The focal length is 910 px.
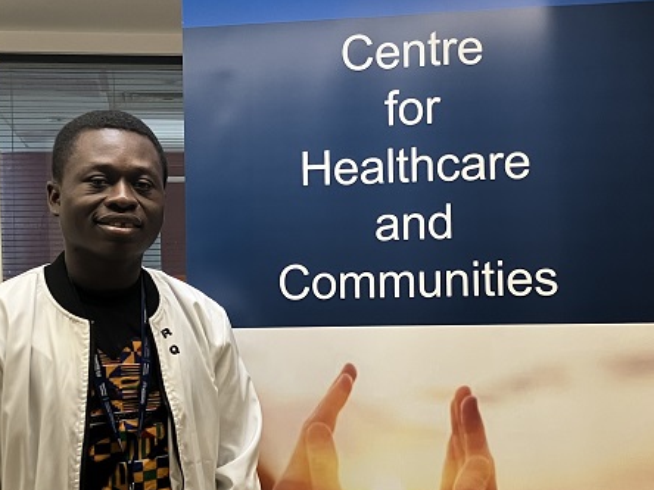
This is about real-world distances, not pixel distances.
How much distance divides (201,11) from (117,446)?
84cm

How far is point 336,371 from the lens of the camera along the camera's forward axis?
175cm

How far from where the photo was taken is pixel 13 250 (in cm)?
375

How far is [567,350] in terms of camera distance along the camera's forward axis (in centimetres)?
170

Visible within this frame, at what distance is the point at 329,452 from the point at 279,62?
76cm

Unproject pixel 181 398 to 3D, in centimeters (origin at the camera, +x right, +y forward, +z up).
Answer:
(-25, 159, -27)

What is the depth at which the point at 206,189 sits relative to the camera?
5.78 ft

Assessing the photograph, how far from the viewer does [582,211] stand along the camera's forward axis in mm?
1691

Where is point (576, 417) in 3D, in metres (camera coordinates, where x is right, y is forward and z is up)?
(0.46, 1.70, -0.32)

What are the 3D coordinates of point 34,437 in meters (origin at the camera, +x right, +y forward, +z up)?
(-0.49, 1.52, -0.32)

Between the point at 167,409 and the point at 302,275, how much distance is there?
1.21ft

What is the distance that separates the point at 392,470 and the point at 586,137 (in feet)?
2.37

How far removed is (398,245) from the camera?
68.6 inches

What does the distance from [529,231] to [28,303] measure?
3.02ft

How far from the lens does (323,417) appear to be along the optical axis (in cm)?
174

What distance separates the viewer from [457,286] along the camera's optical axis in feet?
5.66

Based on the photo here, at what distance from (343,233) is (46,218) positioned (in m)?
2.34

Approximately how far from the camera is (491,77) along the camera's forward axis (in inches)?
67.5
